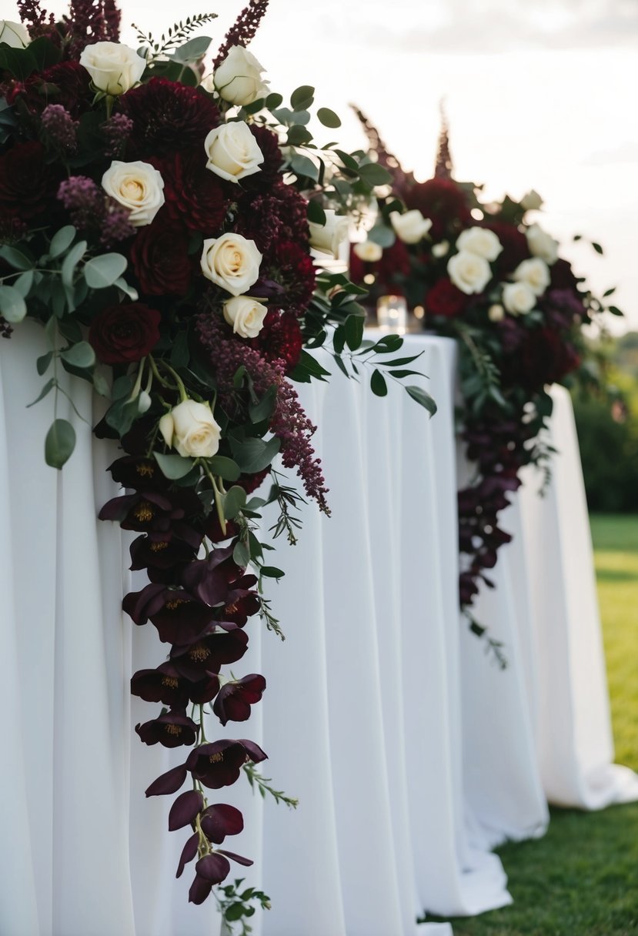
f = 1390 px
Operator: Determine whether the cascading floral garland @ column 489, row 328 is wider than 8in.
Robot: Yes
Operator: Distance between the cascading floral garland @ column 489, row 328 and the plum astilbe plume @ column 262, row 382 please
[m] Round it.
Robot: 0.97
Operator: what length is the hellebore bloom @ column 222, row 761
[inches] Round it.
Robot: 3
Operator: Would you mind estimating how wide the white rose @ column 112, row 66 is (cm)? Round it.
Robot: 6
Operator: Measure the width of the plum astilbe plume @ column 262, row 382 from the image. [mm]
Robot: 60
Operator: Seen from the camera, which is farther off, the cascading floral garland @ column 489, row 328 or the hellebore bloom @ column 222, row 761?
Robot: cascading floral garland
